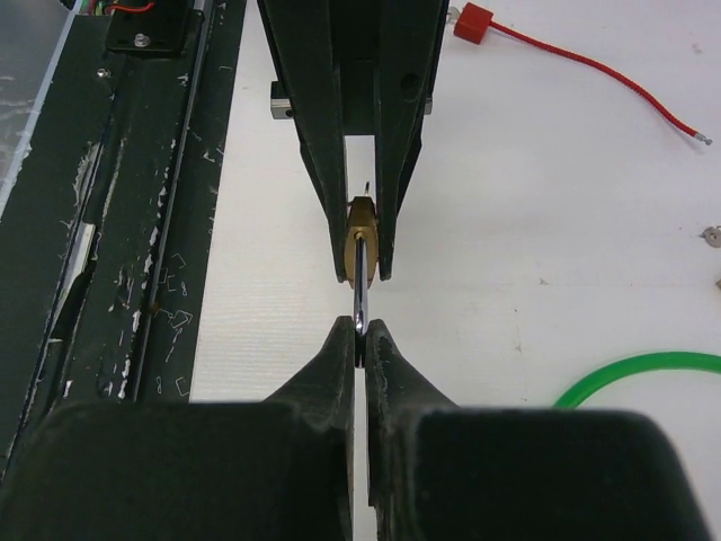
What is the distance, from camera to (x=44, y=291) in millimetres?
322

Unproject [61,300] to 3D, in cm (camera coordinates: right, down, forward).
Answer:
(-22.4, 1.8, 32.2)

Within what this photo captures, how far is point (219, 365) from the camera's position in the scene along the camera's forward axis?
312 mm

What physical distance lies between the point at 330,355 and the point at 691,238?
40.3 cm

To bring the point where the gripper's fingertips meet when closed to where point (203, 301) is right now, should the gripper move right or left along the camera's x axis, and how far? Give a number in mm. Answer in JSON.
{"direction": "left", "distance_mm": 120}

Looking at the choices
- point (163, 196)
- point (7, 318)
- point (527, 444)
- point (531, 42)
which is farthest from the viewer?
point (531, 42)

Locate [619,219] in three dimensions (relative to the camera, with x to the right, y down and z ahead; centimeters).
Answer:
(22.3, -4.9, 38.3)

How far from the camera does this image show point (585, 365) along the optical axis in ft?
1.077

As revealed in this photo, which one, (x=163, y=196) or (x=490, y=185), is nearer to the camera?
(x=163, y=196)

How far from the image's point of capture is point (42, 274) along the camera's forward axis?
32.7 centimetres

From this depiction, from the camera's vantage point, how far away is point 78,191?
0.356 m

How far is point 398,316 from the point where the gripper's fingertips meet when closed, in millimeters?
188

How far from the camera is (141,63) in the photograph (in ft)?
1.377

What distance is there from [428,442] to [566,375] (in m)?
0.331

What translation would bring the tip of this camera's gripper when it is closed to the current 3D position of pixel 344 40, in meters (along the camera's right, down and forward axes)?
(-0.007, -0.109, 0.018)

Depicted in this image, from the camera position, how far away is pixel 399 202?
0.684 feet

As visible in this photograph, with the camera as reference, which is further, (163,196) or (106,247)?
(163,196)

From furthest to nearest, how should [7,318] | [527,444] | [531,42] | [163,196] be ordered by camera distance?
1. [531,42]
2. [163,196]
3. [7,318]
4. [527,444]

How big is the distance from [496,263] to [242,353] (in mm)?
209

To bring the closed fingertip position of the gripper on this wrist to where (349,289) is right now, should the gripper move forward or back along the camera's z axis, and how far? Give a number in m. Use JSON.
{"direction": "forward", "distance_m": 0.192}

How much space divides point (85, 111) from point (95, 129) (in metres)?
0.024

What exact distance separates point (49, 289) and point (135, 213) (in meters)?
0.084

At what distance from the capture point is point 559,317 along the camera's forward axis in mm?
343

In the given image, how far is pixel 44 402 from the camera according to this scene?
0.963 ft

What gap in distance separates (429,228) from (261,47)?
0.839 ft

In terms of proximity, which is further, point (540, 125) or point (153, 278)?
point (540, 125)

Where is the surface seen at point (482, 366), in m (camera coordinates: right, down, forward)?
(0.087, 0.067, 0.323)
